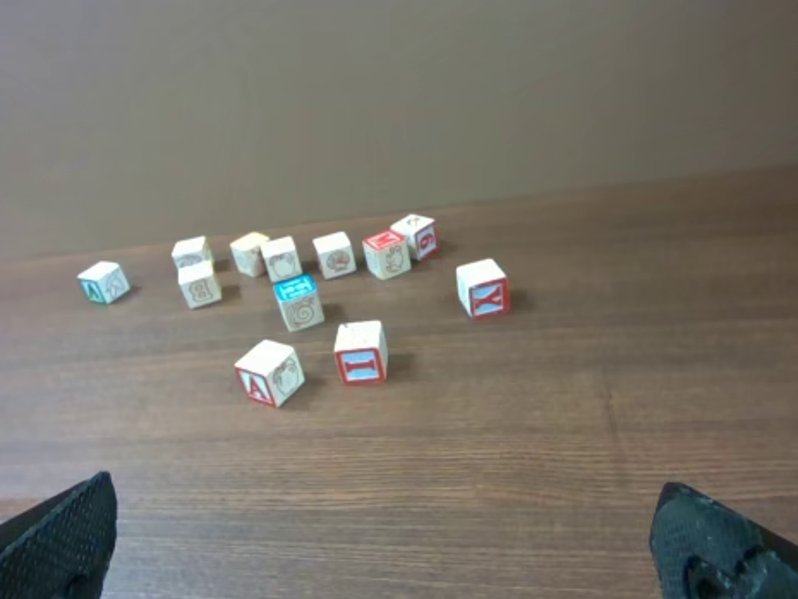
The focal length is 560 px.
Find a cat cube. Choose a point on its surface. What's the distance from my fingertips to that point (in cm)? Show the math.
Where the fingertips would meet: pixel (383, 510), depth ≈ 9.5 cm
Cat cube: pixel (105, 284), depth ≈ 53.4 cm
Ahead = object depth - fingertip depth = 53.4 - 9.5 = 43.9 cm
Right of the fingertips ≈ -26.8 cm
Down from the fingertips ≈ -5.5 cm
Total distance = √(ahead² + right² + down²) = √(43.9² + (-26.8)² + (-5.5)²) = 51.7 cm
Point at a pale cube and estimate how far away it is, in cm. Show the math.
Position in the image: (333, 244)
Opposite edges: (330, 236), (341, 275)
Apparent size = √((341 - 330)² + (275 - 236)²) = 41 px
True size ≈ 3.7 cm
Distance = focal length · true size / apparent size = 560 · 3.7 / 41 = 50.5 cm
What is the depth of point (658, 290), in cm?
40.1
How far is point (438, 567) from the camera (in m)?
0.26
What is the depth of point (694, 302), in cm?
38.3
